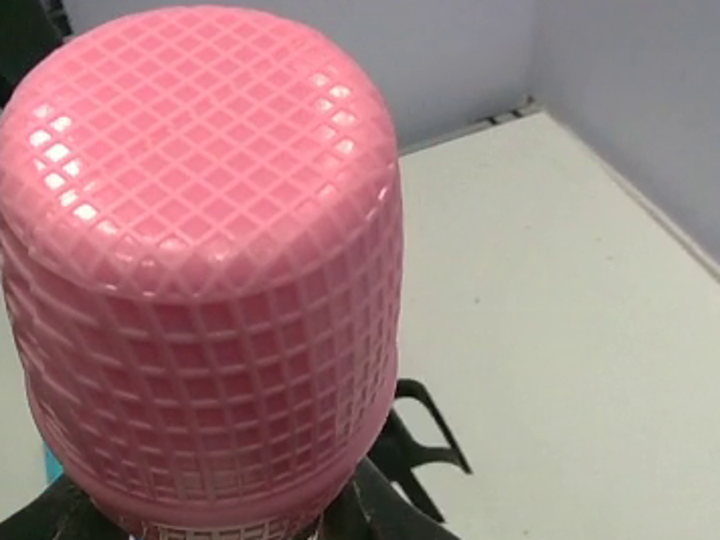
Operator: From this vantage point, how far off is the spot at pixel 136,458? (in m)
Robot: 0.085 metres.
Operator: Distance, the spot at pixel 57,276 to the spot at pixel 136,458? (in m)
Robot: That's roughly 0.025 metres.
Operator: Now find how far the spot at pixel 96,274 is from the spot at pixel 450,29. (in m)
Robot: About 0.866 metres apart.
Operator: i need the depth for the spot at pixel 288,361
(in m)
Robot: Looks like 0.079 metres.
